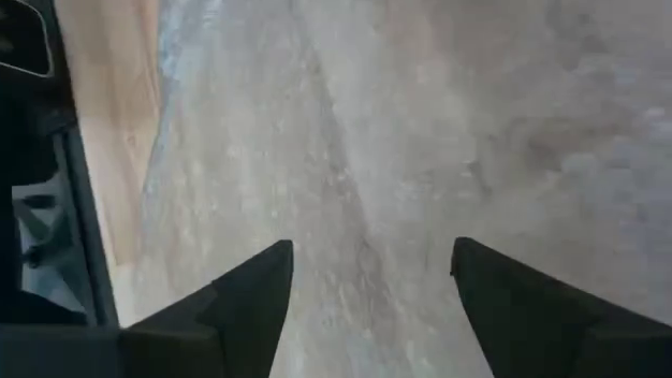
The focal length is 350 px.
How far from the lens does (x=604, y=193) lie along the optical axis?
0.12 m

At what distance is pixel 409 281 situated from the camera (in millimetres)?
138

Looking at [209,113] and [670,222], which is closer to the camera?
[670,222]

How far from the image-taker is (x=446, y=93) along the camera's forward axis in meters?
0.14

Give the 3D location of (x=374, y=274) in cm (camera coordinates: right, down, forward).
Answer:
(1.6, 3.5, 14.3)

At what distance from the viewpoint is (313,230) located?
152 millimetres

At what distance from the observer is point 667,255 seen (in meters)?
0.12

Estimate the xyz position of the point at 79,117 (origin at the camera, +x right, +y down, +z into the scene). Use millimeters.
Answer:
(-145, -41, 197)

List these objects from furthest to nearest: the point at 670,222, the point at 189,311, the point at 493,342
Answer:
the point at 670,222, the point at 493,342, the point at 189,311

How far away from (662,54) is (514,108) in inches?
1.96

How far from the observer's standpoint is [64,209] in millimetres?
190

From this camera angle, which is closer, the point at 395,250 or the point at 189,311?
the point at 189,311

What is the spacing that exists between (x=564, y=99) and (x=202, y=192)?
160 millimetres

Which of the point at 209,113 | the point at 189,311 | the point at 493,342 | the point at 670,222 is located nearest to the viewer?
the point at 189,311

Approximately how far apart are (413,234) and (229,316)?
0.09 meters

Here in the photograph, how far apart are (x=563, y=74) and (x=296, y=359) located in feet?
0.51

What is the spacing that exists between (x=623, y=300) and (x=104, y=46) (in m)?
0.27

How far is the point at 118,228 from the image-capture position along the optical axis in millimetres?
185

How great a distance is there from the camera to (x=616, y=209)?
0.393ft

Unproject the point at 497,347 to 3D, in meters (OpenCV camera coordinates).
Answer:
(0.038, 0.037, 0.081)

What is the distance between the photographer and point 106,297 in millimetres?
183

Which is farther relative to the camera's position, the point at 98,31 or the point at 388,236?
the point at 98,31

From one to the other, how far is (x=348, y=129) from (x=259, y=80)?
5.1cm
